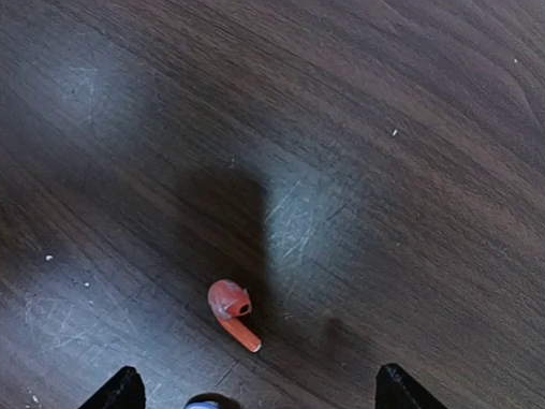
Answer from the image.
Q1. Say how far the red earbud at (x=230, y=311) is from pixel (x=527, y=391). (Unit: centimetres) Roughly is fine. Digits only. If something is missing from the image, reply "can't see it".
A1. 17

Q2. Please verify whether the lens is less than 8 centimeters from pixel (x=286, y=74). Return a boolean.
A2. False

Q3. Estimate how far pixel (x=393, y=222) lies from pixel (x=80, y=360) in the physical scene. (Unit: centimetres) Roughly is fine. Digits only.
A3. 15

